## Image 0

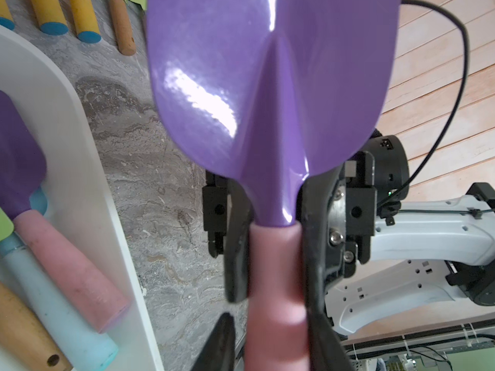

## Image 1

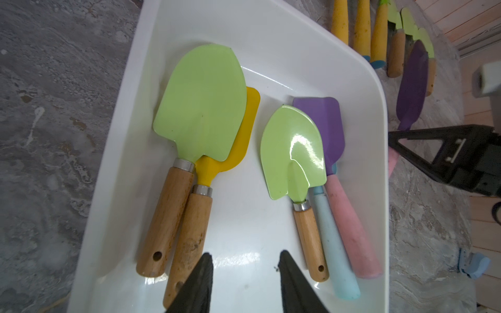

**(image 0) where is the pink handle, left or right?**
Left

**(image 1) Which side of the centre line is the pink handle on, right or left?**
Right

